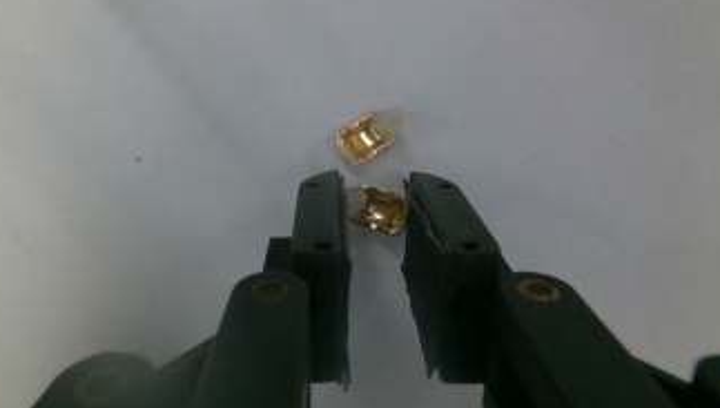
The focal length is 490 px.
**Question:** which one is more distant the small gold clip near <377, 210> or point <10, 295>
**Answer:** point <10, 295>

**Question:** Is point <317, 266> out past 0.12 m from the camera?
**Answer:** no

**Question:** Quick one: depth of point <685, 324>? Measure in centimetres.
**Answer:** 12.0 cm

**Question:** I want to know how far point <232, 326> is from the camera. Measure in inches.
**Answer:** 2.5 in

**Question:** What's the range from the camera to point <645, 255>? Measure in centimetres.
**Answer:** 11.9 cm

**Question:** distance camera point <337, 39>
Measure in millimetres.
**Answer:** 115 mm

